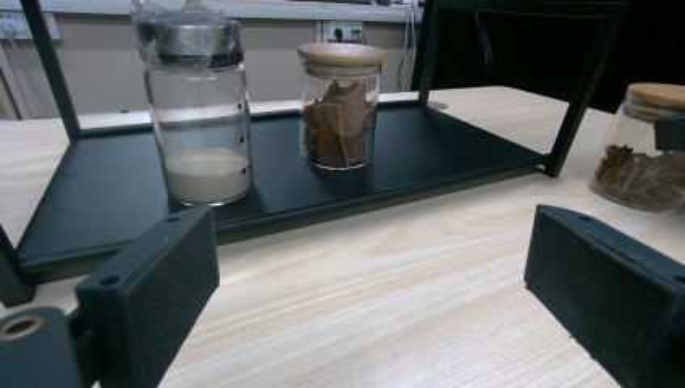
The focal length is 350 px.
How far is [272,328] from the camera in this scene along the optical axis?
15.9cm

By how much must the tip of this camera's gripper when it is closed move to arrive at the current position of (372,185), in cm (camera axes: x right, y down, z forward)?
(1.3, -1.4, 15.4)

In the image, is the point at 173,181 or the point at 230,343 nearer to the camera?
the point at 230,343

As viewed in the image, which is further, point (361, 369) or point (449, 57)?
point (449, 57)

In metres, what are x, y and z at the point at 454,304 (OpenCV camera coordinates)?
(0.057, 0.056, 0.177)

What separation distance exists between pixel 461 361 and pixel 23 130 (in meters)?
0.456

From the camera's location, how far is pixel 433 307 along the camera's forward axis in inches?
6.89

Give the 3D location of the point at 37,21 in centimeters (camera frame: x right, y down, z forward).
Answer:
(-23.0, -13.0, 26.4)

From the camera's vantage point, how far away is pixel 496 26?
1357 mm

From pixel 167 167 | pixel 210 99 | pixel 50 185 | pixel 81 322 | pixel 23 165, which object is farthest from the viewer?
pixel 23 165

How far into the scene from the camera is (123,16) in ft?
4.204

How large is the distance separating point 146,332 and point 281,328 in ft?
0.334

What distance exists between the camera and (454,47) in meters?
1.414

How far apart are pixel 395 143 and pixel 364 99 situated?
9.0 centimetres

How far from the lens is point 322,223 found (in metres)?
0.235

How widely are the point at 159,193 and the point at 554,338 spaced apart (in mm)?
245

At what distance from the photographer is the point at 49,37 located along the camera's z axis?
0.891 ft

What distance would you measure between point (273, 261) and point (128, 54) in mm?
1508

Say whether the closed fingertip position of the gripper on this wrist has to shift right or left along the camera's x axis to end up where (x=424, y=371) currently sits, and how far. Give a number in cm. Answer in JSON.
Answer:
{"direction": "right", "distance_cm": 2.4}

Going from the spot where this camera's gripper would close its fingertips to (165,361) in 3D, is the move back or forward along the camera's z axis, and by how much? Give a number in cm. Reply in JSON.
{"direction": "back", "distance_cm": 4.2}

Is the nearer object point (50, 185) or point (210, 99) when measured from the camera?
point (210, 99)

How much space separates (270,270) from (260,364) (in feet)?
0.187

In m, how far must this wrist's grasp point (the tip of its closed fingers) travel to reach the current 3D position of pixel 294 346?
0.076

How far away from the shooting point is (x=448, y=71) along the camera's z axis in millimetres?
1459

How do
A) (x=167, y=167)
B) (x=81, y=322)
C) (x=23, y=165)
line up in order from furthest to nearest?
(x=23, y=165) → (x=167, y=167) → (x=81, y=322)

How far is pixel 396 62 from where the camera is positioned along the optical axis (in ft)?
5.892

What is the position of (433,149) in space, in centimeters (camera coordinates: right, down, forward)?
(8.8, -4.3, 33.7)
